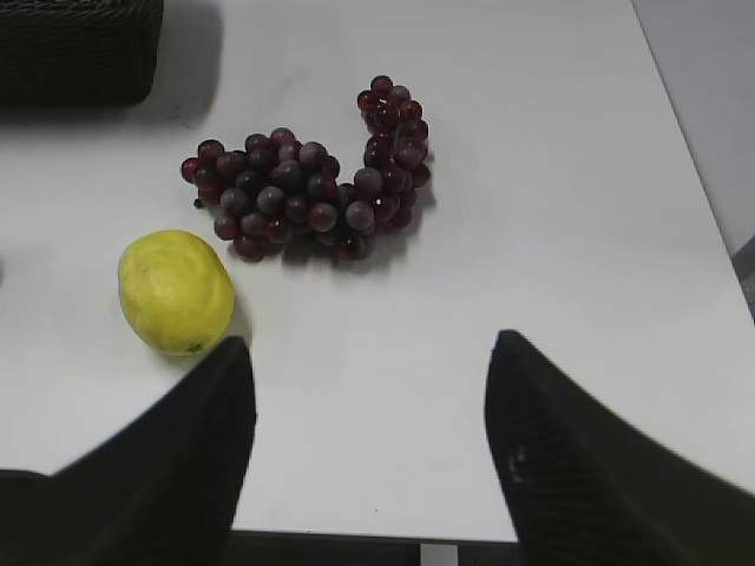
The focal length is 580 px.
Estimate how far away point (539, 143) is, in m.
0.47
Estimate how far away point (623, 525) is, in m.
0.06
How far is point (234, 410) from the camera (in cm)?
10.3
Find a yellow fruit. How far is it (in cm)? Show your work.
Pixel: (175, 291)
Edge pixels: (128, 324), (223, 267)
Size in the image = sqrt((223 - 128)**2 + (324 - 267)**2) = 111 px
Real size ~ 6.0 cm
Distance from the camera = focal length * real size / size in the image = 580 * 6.0 / 111 = 31.4 cm
